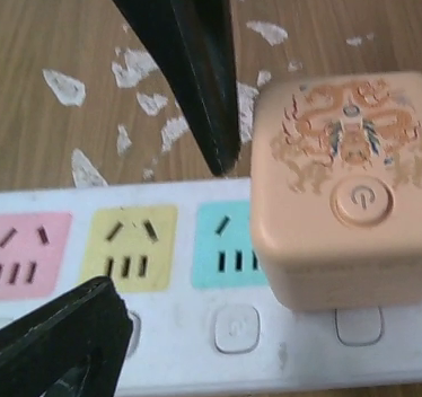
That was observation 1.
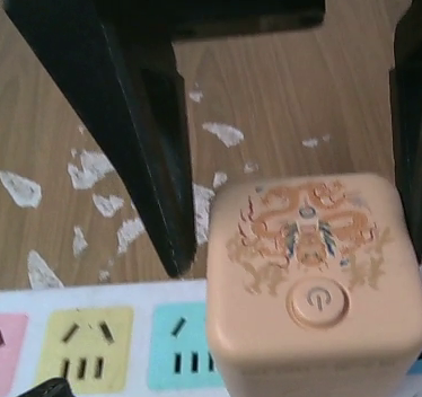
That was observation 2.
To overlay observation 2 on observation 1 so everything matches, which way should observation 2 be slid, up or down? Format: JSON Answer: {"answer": "up"}
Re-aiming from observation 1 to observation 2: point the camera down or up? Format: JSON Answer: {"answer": "up"}
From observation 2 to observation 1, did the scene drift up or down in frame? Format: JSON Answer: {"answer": "up"}
